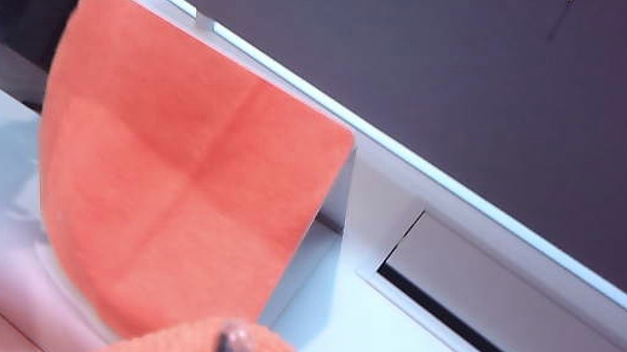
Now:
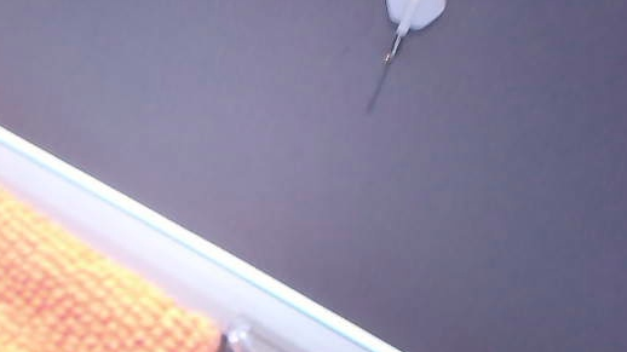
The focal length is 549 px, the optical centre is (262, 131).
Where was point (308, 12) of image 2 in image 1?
out of view
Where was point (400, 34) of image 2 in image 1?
out of view
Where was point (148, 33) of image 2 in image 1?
out of view
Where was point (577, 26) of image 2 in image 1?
out of view
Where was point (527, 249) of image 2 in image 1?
out of view
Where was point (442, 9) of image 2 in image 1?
out of view
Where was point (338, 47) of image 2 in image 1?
out of view
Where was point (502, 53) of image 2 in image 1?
out of view
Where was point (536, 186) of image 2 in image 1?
out of view
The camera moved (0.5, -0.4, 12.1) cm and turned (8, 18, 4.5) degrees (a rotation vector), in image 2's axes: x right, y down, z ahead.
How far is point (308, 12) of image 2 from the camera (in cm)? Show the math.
Match in image 1: out of view, so can't triangulate
Depth: about 32.8 cm
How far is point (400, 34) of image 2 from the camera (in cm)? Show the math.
Match in image 1: out of view, so can't triangulate
Depth: about 31.2 cm
